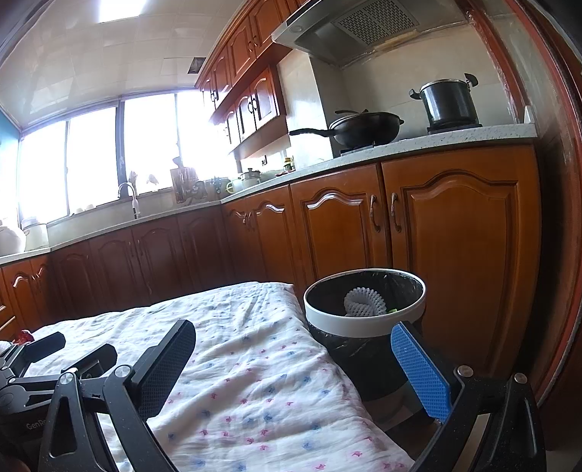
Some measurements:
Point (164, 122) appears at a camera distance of 2.03 meters.
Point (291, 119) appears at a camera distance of 1.33 meters.
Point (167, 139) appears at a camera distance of 2.05 meters.
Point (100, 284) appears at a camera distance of 1.19 meters.
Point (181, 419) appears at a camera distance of 0.15 meters.
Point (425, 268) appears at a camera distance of 0.57 meters.
